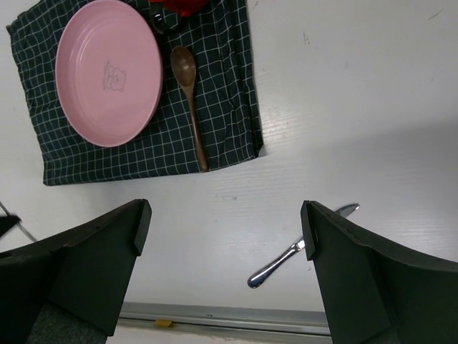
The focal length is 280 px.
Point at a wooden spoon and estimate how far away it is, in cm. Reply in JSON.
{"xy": [183, 64], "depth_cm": 35.5}
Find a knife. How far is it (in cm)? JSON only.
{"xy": [256, 279], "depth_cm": 38.9}
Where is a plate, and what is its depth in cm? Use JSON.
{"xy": [109, 62], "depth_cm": 41.0}
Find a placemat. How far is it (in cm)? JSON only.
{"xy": [215, 35], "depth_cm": 34.3}
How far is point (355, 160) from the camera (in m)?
0.32
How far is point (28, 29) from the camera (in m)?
0.46
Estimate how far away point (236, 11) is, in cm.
33.3
